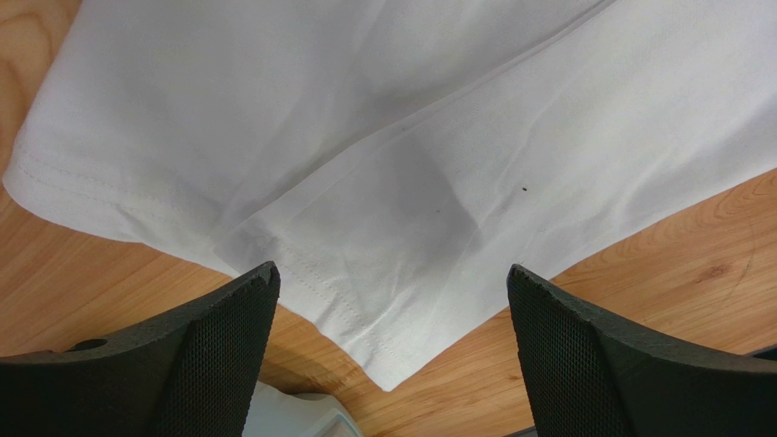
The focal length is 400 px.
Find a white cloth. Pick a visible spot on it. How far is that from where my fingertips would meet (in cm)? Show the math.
Where the fingertips would meet: at (392, 272), depth ≈ 14.9 cm
White cloth: at (395, 144), depth ≈ 14.3 cm
Ahead = object depth - fingertip depth = 14.3 - 14.9 = -0.6 cm
Right of the fingertips ≈ 0.1 cm
Down from the fingertips ≈ -4.7 cm
Total distance = √(ahead² + right² + down²) = √((-0.6)² + 0.1² + (-4.7)²) = 4.7 cm
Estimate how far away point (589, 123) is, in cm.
14.4
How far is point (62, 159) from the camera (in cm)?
13.5
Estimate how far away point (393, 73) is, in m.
0.126
